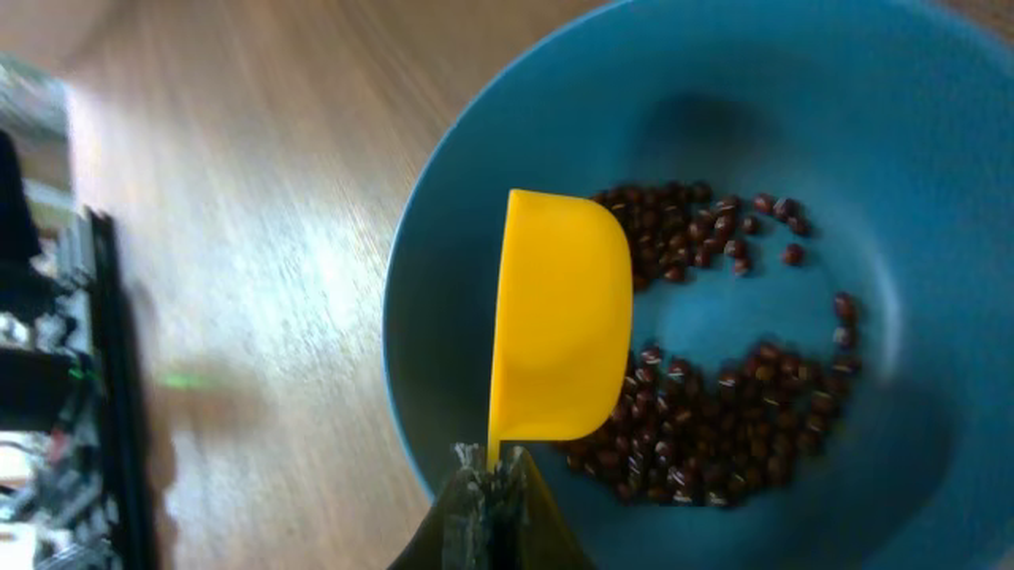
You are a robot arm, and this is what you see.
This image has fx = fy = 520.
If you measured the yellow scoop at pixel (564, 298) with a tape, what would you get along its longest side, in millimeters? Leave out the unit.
53

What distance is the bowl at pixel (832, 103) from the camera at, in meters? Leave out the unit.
0.152

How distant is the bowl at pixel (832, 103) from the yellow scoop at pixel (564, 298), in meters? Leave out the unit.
0.113

